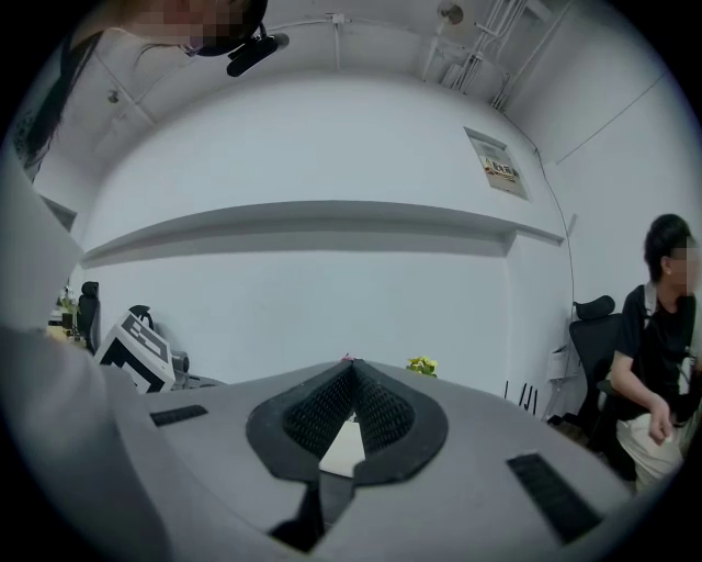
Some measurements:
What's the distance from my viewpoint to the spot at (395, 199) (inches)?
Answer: Roughly 25.2 in.
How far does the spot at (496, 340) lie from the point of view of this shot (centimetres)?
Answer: Roughly 74.6 cm.
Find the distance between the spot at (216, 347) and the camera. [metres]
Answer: Roughly 0.662 m.
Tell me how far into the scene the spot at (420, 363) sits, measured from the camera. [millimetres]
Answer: Roughly 512 mm.
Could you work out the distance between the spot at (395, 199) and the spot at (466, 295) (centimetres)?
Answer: Roughly 61.4 cm.
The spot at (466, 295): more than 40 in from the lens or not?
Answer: No.
